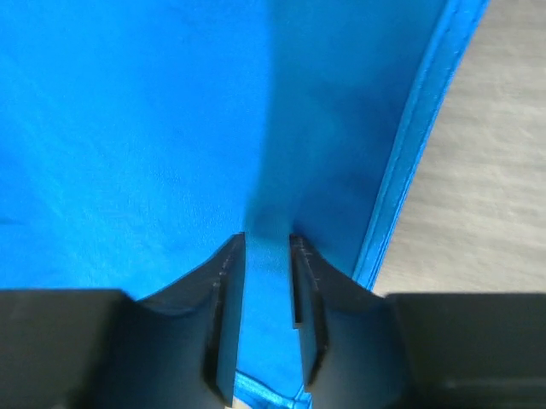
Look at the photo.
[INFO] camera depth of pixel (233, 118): 0.131 m
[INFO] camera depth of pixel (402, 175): 0.122 m
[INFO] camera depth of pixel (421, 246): 0.134 m
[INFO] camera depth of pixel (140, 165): 0.157 m
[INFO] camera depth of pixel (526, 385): 0.029 m
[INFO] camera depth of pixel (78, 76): 0.145 m
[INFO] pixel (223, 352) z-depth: 0.087 m
